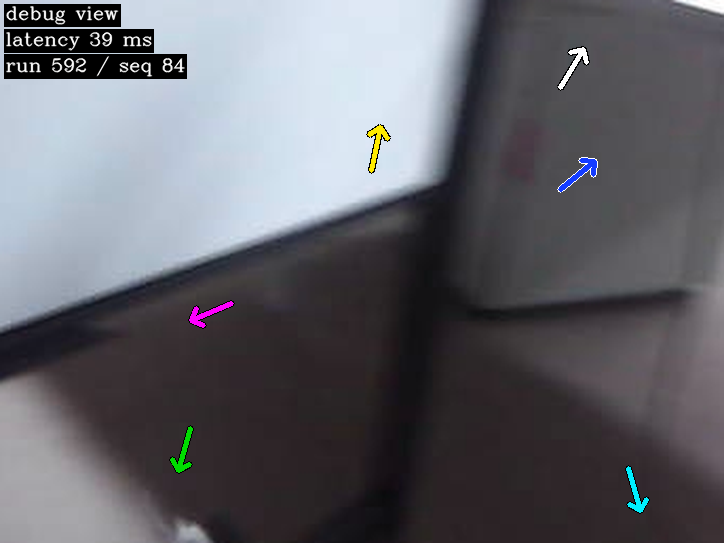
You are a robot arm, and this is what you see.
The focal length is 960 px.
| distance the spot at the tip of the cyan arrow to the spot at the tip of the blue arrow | 0.6 meters |
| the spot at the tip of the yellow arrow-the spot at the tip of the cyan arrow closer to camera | the spot at the tip of the yellow arrow |
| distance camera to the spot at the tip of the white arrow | 1.6 meters |
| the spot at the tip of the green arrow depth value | 1.5 meters |
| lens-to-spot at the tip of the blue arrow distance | 1.7 meters |
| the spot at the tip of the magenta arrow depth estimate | 1.8 meters |
